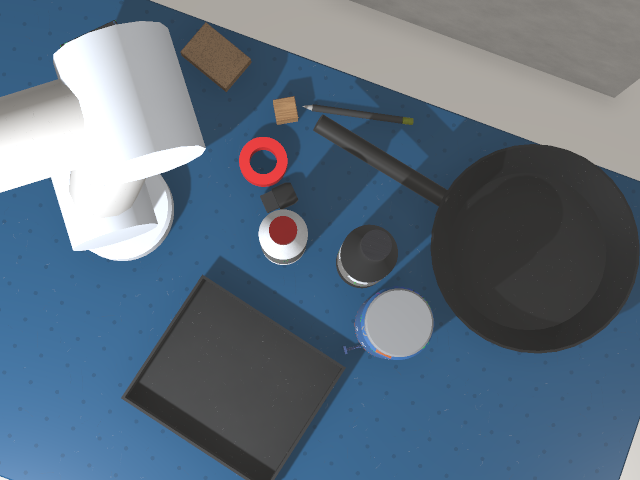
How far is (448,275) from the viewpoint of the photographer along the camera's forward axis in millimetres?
1328

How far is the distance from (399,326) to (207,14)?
118.3cm

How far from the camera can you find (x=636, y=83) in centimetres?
222.3

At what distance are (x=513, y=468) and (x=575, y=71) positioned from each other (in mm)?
1039

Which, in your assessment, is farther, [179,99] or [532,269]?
[532,269]

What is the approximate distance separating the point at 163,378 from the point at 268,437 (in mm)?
139

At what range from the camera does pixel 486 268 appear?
1.344 m

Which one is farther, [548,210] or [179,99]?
[548,210]

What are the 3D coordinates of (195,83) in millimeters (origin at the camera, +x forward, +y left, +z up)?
(1359, 148, 186)

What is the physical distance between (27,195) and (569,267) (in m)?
0.641

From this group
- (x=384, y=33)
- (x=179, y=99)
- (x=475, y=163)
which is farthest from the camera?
(x=384, y=33)

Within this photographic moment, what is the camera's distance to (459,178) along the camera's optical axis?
1311mm

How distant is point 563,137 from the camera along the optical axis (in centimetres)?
220.8

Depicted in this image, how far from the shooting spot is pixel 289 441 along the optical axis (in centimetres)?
131.9

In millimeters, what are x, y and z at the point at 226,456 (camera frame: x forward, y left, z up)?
(1316, 107, -249)

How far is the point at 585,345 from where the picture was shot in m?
1.342

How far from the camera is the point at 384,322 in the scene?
1195 millimetres
